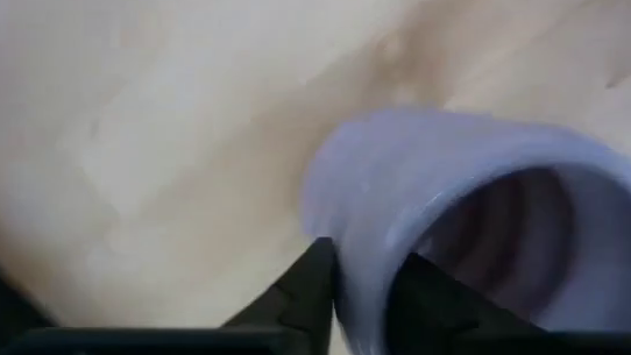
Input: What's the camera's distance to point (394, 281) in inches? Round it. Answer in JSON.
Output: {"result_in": 3}
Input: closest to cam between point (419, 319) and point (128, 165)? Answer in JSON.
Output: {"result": "point (419, 319)"}
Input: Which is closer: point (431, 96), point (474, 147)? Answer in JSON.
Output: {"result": "point (474, 147)"}
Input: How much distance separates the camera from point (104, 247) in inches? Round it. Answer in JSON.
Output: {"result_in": 7}
